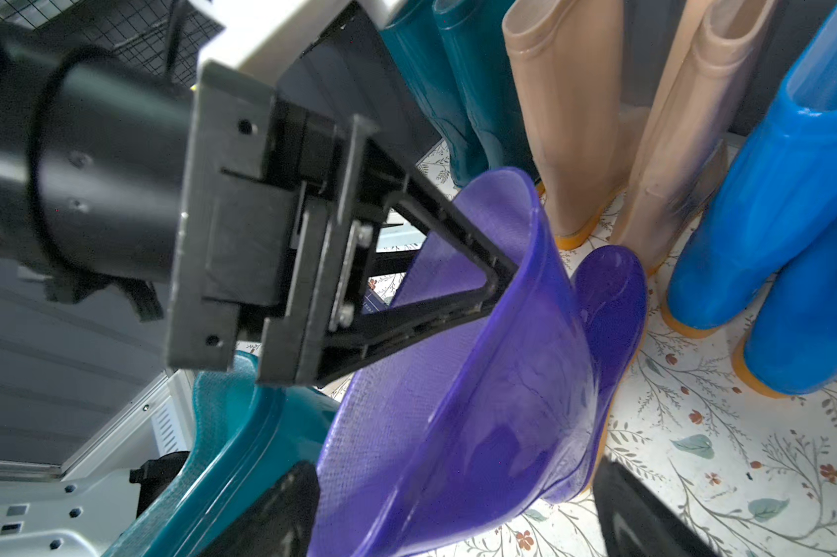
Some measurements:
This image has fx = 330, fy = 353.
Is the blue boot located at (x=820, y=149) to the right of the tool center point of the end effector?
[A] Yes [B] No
A
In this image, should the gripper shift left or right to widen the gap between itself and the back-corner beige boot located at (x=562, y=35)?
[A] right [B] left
B
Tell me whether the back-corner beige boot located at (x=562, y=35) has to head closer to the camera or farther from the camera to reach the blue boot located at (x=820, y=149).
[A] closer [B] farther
A
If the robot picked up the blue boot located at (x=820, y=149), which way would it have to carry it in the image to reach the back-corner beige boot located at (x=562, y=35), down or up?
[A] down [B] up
B
